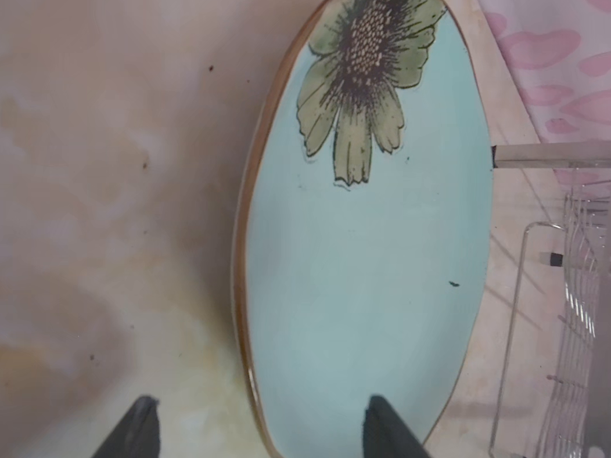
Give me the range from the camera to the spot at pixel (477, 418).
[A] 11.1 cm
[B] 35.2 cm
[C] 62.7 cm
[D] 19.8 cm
[B] 35.2 cm

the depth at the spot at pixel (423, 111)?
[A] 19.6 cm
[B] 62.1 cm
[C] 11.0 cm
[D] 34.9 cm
[A] 19.6 cm

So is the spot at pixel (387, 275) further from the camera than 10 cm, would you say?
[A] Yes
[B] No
[A] Yes

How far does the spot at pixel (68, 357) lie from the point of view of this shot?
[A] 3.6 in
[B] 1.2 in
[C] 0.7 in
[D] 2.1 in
[A] 3.6 in

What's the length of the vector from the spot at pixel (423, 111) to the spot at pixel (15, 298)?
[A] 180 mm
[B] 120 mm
[A] 180 mm

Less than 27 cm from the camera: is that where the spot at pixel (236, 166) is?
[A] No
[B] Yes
[B] Yes

